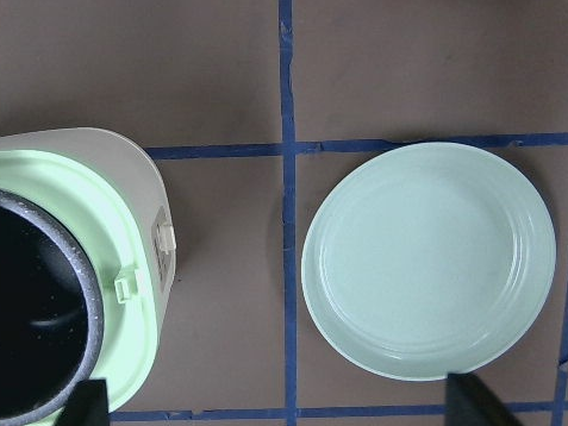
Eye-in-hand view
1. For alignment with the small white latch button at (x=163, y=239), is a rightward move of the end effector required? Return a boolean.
False
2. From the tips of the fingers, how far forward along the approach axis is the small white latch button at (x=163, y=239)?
0.197 m.
